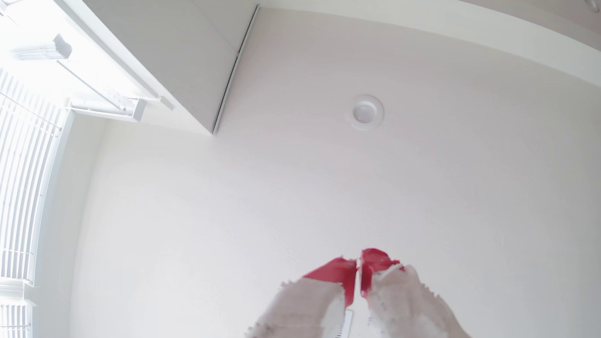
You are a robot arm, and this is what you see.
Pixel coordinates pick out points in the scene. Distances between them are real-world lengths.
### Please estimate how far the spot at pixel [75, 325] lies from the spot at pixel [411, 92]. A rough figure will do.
66cm

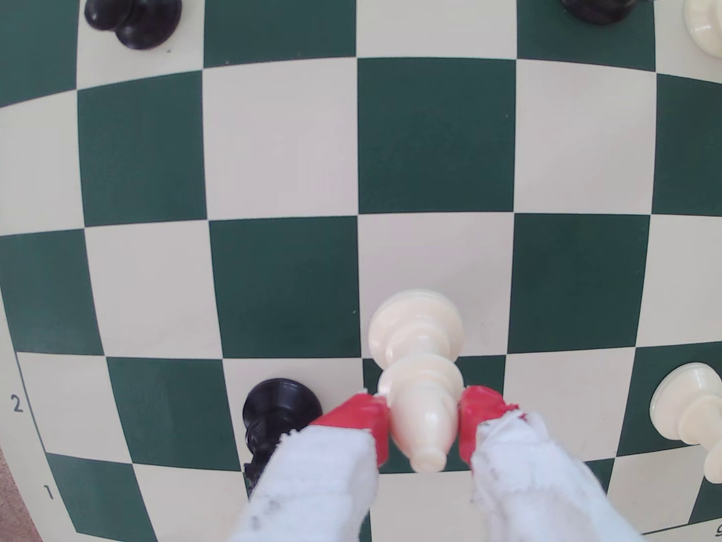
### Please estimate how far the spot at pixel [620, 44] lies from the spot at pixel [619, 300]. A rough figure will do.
7cm

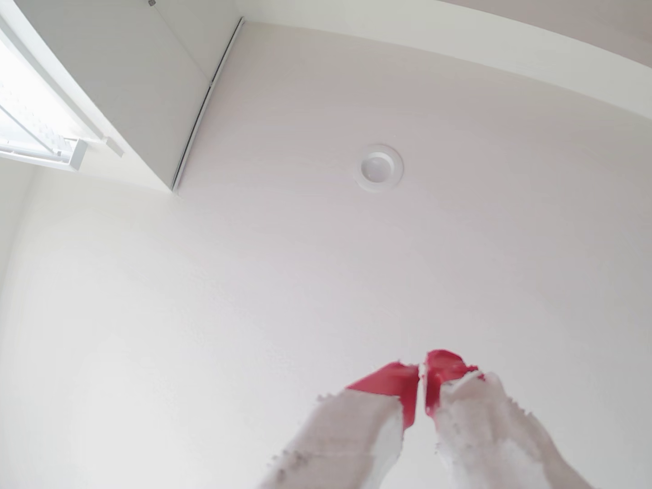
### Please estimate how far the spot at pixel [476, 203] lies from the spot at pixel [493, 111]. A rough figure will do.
14cm

